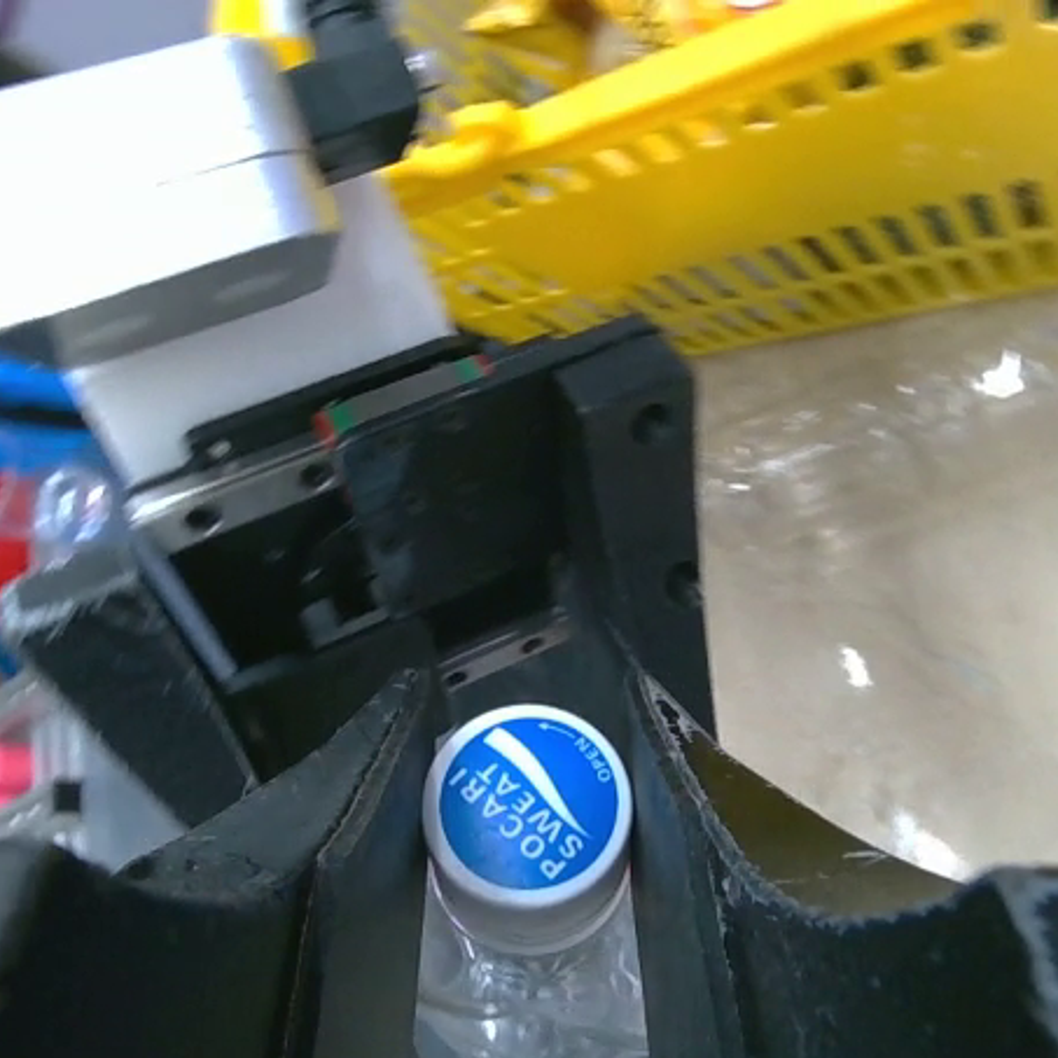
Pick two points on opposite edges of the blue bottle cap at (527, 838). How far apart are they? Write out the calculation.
True size ≈ 3.4 cm
Edges: (527, 706), (527, 951)
Size in the image = 951 - 706 = 245 px
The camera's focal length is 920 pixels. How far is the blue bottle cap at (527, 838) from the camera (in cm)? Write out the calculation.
Distance from the camera = focal length × true size / size in the image = 920 × 3.4 / 245 = 12.8 cm
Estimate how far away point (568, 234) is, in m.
0.349
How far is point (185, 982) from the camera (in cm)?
5.1
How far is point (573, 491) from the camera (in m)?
0.170
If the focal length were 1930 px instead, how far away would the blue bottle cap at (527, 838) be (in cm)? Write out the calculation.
Distance from the camera = focal length × true size / size in the image = 1930 × 3.4 / 245 = 26.8 cm
